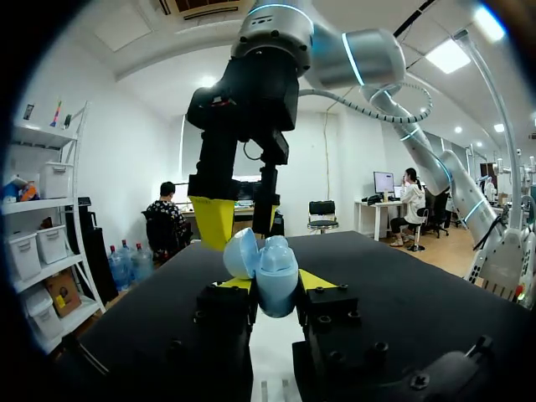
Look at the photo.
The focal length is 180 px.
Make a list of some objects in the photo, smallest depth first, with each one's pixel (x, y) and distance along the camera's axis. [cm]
black chair: [423, 213]; 172.0 cm
black chair: [162, 234]; 180.5 cm
black chair: [323, 208]; 206.0 cm
white desk: [378, 206]; 210.9 cm
white desk: [248, 211]; 226.3 cm
computer monitor: [383, 182]; 247.9 cm

